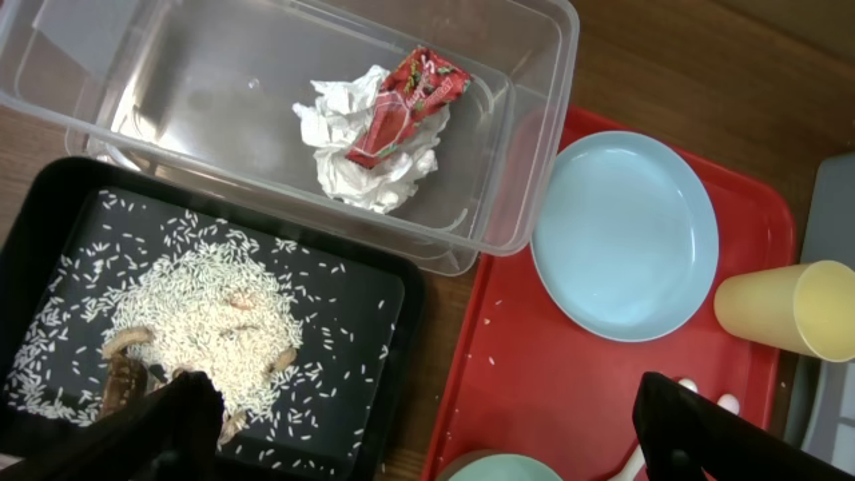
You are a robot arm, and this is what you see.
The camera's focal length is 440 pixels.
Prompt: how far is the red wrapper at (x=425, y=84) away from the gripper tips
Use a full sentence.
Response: From the fingertips, the distance to the red wrapper at (x=425, y=84) comes to 296 mm.

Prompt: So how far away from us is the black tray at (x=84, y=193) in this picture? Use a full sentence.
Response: The black tray at (x=84, y=193) appears at a camera distance of 310 mm.

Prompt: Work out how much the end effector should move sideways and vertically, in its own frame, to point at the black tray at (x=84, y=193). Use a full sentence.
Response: It's 249 mm to the left and 33 mm down in the gripper's frame.

